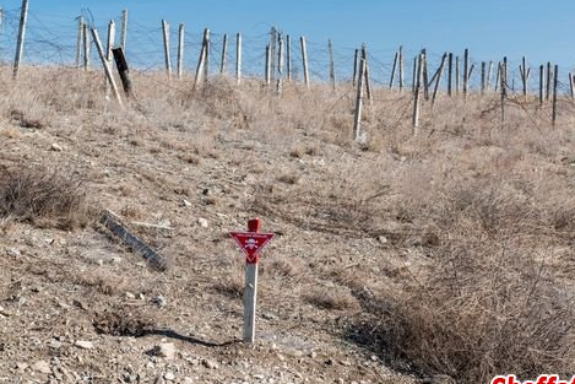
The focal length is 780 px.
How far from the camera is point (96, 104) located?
1425cm

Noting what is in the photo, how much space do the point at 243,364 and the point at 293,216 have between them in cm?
416

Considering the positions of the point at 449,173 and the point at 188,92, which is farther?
the point at 188,92

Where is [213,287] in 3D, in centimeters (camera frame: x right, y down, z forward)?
(-66, 85, 694)

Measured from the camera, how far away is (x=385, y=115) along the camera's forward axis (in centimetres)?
1910

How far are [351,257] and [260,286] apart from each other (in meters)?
1.62

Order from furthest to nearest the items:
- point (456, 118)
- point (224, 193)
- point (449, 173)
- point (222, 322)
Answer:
point (456, 118), point (449, 173), point (224, 193), point (222, 322)

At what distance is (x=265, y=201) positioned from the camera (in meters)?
9.89

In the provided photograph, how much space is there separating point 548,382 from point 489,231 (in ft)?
12.0

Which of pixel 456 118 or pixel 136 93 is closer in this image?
pixel 136 93

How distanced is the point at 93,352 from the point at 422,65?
17176 millimetres

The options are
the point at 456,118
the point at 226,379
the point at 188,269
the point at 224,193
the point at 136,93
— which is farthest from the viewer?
the point at 456,118

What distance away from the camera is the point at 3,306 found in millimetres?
5708

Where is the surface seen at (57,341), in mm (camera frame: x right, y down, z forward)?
(-1564, 1015, 5315)

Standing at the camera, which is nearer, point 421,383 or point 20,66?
point 421,383

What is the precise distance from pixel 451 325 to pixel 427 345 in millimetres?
244

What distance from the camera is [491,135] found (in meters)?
18.1

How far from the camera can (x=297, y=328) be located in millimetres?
6334

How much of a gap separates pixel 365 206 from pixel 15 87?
7481mm

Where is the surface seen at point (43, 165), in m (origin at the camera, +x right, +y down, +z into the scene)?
(-2.68, -0.30, 8.56)

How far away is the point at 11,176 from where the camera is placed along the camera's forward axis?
7.82 meters

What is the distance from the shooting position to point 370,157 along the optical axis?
560 inches

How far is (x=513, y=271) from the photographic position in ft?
22.2
